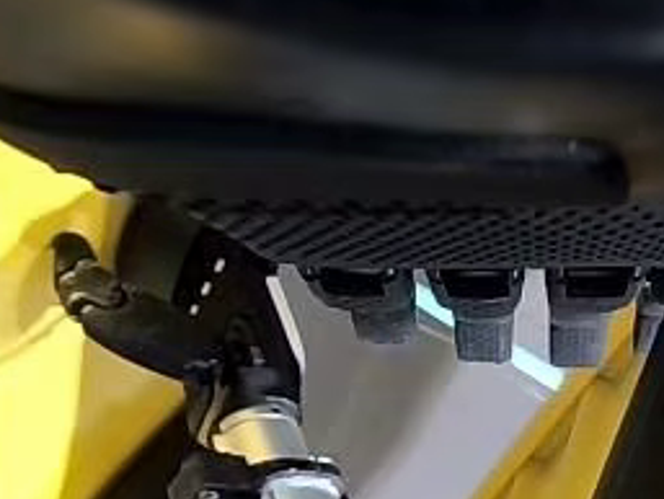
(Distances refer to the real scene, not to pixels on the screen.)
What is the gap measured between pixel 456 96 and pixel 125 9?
21 millimetres

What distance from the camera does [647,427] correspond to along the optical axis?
0.206 ft

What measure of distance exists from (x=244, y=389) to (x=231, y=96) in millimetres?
417

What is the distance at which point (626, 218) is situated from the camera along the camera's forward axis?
8.2cm

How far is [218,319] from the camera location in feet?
1.617

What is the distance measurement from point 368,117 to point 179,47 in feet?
0.042

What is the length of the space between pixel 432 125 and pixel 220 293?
0.451 m

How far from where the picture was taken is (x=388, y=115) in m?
0.061

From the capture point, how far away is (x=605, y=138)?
5.8 centimetres

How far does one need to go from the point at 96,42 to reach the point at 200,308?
442 millimetres

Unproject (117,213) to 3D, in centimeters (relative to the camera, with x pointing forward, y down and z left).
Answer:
(52.2, -1.6, 11.9)

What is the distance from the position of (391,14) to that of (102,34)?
2.0 cm

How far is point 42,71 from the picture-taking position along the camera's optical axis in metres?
0.066

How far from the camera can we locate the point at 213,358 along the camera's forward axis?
47.9 cm

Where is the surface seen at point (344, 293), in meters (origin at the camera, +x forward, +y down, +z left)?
(0.135, 0.007, -0.002)

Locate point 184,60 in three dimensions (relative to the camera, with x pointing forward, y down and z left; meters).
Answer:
(0.061, -0.012, 0.009)

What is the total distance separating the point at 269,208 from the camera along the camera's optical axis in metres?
0.089

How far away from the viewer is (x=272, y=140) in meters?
0.068
